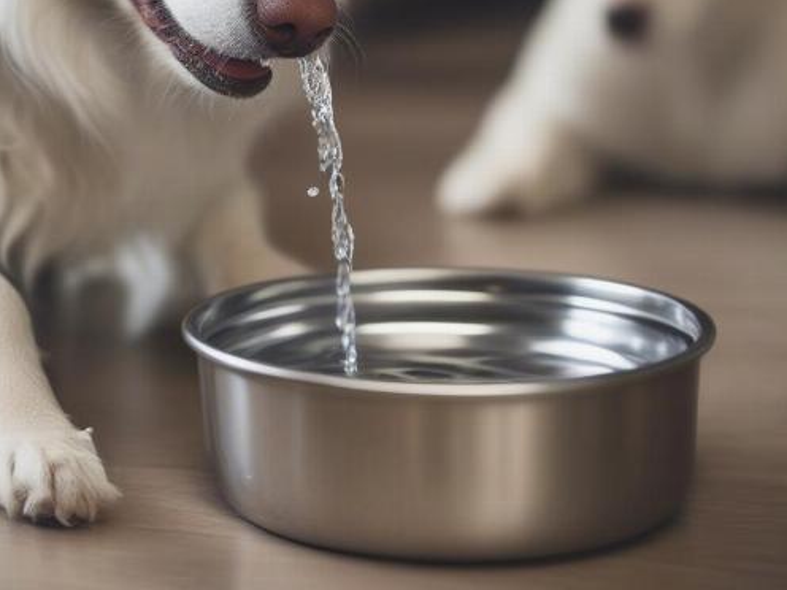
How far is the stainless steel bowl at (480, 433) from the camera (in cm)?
102.3
